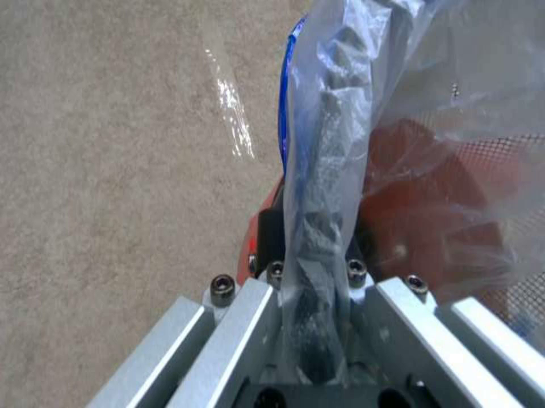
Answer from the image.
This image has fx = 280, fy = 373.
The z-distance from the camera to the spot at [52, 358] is 13.7 in.
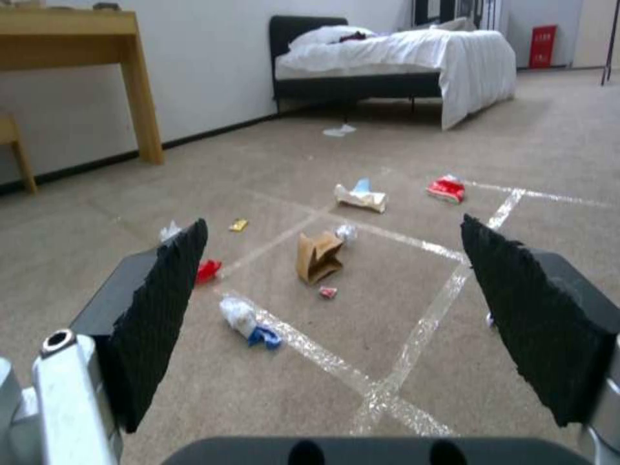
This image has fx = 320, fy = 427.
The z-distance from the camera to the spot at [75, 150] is 91.0 in.
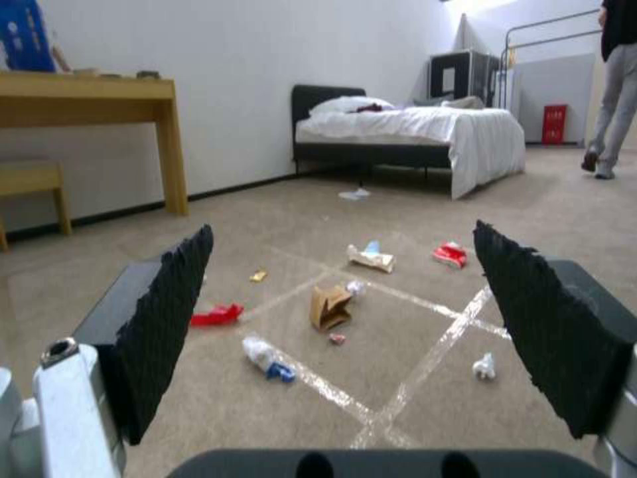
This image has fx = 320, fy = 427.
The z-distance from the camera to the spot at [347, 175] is 150.4 in.
